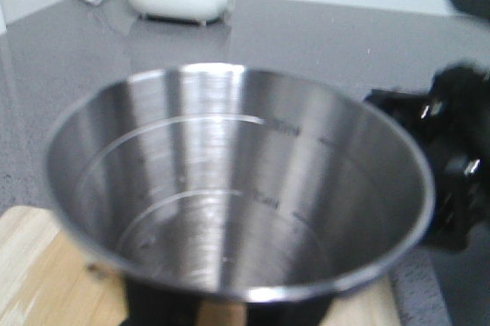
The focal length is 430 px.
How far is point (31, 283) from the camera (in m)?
0.266
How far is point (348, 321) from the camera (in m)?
0.258
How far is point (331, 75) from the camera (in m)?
0.676
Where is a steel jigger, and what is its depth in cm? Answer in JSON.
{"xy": [238, 182], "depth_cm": 12.0}
